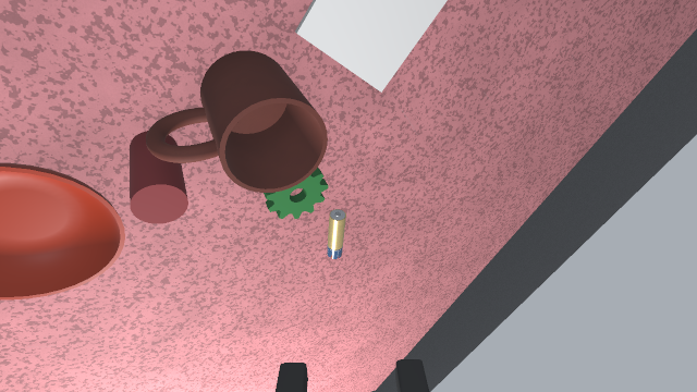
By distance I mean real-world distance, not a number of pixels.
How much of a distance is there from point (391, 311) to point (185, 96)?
1.677 ft

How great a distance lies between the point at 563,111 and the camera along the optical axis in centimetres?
45.1

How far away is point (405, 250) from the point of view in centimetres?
50.3

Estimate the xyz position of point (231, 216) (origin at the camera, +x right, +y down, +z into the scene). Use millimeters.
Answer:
(-109, 19, 320)

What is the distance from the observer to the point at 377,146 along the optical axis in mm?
345

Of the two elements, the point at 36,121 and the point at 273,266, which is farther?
the point at 273,266

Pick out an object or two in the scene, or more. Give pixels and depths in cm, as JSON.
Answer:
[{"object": "gear", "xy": [298, 199], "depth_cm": 33.3}, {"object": "tile", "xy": [368, 33], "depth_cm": 26.0}, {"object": "battery", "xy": [335, 233], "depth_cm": 37.7}, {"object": "cylinder", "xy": [155, 184], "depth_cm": 19.9}, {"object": "mug", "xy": [260, 136], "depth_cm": 26.8}, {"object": "bowl", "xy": [52, 232], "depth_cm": 25.2}]

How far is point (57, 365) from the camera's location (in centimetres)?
34.5

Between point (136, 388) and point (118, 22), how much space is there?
1.419ft

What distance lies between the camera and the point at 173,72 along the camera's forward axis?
0.734ft

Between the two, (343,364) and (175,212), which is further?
(343,364)

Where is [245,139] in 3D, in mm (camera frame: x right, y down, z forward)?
(-78, -43, 262)

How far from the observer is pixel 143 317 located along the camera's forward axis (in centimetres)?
35.4

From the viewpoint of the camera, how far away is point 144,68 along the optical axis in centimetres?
21.5

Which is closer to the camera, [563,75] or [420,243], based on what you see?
[563,75]

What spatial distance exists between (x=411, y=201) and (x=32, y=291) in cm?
36.3

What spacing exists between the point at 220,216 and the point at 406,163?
0.660 feet

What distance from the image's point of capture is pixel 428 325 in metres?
0.752
